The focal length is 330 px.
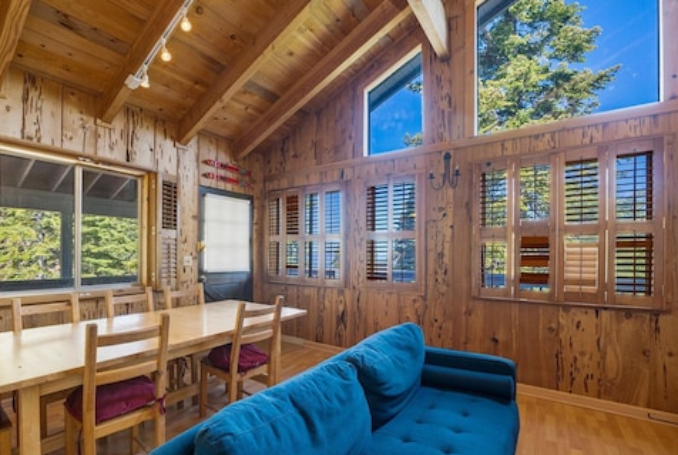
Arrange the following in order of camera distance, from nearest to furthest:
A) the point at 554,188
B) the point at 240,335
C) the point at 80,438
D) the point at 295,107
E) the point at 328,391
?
the point at 328,391
the point at 80,438
the point at 240,335
the point at 554,188
the point at 295,107

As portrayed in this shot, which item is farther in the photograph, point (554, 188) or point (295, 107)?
point (295, 107)

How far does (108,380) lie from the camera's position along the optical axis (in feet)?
4.80

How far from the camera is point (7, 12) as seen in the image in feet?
6.93

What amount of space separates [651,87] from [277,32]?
3.09 meters

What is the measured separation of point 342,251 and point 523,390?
7.53 ft

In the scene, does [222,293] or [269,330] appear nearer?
[269,330]

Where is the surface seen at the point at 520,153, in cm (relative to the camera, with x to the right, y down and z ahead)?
(163, -66, 335)

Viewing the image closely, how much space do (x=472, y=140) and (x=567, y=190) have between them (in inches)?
36.6

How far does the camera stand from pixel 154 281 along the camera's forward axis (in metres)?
3.57

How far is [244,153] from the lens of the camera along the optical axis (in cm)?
463

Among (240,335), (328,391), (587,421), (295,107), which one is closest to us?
(328,391)

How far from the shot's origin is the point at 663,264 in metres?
2.85

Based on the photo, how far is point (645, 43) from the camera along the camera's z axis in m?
3.13

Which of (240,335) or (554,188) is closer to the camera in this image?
(240,335)

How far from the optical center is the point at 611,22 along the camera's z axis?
3.29 m

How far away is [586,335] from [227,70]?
13.5 ft

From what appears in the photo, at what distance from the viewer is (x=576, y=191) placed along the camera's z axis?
3126 millimetres

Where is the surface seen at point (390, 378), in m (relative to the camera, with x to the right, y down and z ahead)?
(0.24, 0.73, 1.61)

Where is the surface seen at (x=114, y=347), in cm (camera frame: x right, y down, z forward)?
(-128, 68, 172)

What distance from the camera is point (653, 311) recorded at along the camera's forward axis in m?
2.86

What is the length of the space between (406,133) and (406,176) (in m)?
0.54

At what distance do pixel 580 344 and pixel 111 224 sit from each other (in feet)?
15.2
